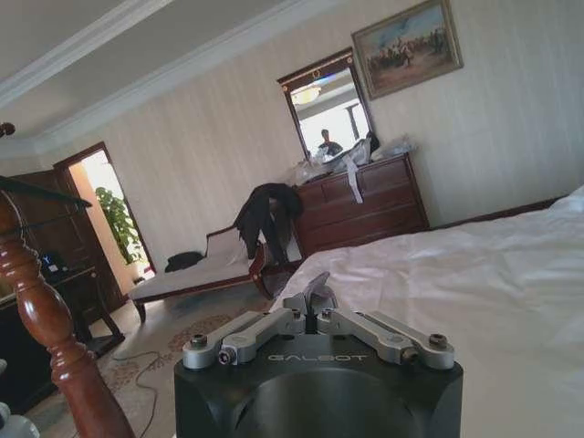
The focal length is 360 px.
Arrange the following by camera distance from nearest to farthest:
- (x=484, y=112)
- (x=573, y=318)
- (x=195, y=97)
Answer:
(x=573, y=318) → (x=484, y=112) → (x=195, y=97)

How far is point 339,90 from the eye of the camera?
10.928ft

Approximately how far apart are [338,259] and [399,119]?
7.150 ft

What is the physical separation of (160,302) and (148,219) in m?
1.051

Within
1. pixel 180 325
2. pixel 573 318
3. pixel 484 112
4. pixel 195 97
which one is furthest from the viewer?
pixel 195 97

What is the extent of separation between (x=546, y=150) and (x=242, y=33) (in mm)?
2976

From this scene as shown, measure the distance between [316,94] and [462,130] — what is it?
136.2 centimetres

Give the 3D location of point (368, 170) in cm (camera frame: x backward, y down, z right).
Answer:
(-300.0, -43.7, 67.7)

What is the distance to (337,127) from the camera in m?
3.424

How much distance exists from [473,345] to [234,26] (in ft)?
11.768

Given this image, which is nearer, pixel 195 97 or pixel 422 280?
pixel 422 280

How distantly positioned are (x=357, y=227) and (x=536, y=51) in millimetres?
2008

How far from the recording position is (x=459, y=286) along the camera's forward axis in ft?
3.242

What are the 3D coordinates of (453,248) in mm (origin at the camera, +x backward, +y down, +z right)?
(-1277, 95, 594)

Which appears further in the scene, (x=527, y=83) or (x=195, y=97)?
(x=195, y=97)

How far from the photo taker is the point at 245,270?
328.8cm

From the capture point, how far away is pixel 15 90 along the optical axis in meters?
3.205

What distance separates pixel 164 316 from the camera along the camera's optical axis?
3.843m

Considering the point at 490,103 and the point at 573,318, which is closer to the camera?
the point at 573,318

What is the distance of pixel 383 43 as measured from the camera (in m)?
3.155

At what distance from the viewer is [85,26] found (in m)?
2.782

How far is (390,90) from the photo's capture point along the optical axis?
323.6cm

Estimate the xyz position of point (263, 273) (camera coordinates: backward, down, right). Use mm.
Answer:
(-3400, 486, -230)
